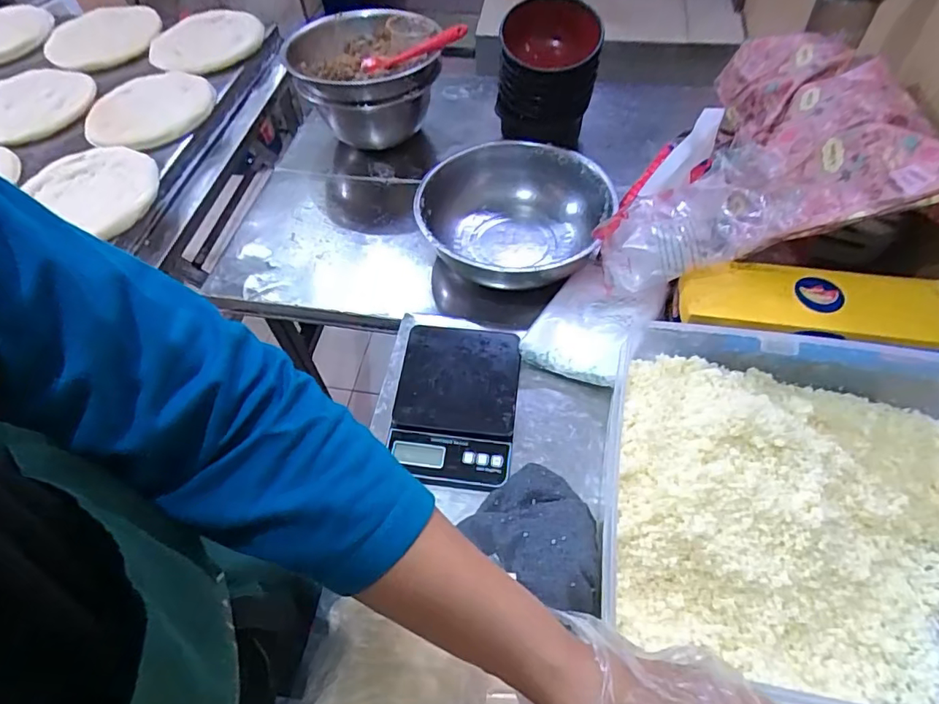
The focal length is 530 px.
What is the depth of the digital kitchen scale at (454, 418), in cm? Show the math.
Endpoints: (465, 328), (444, 486)
Physical size ≈ 17.2 cm
Apparent size = sqrt((465 - 444)^2 + (486 - 328)^2) = 159 px
Depth = focal length * physical size / apparent size = 530 * 17.2 / 159 = 57.3 cm
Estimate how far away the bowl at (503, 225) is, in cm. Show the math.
Endpoints: (412, 207), (617, 207)
Physical size ≈ 28.2 cm
Apparent size = 617 - 412 = 205 px
Depth = focal length * physical size / apparent size = 530 * 28.2 / 205 = 72.9 cm
